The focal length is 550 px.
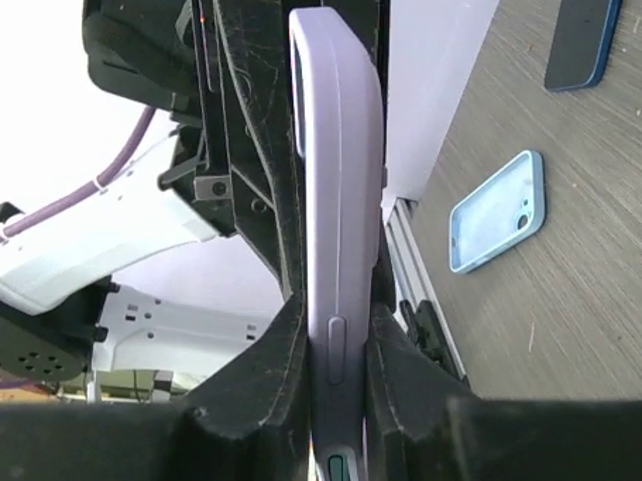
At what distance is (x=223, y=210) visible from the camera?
33.1cm

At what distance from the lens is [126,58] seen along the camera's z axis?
10.71 inches

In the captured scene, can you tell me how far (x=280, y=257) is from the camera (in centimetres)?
19.3

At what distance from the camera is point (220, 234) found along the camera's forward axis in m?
0.347

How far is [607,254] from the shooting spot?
1.206 feet

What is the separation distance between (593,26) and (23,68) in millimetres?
590

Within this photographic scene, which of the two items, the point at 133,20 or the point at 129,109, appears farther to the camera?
the point at 129,109

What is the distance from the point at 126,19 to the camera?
0.839ft

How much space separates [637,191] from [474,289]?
0.217 meters

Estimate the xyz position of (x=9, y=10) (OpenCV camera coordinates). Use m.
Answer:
(-0.331, -0.245, 0.600)

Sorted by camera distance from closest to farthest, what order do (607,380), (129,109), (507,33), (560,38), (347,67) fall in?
1. (347,67)
2. (607,380)
3. (560,38)
4. (507,33)
5. (129,109)

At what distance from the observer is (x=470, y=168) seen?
59.5 centimetres

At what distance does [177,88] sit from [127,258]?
0.152 m

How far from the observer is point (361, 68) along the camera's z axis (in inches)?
3.45

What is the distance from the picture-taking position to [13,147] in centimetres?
69.3

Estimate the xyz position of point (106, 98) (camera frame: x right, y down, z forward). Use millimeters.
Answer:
(-252, -168, 661)

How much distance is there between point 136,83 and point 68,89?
42.4 centimetres

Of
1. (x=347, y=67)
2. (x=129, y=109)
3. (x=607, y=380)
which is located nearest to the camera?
(x=347, y=67)

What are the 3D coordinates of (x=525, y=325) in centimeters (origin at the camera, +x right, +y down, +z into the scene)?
(16.9, 7.0, 44.7)

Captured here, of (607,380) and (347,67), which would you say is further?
(607,380)

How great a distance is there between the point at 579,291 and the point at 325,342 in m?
0.341

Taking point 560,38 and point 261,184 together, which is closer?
point 261,184

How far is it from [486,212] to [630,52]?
19.9cm
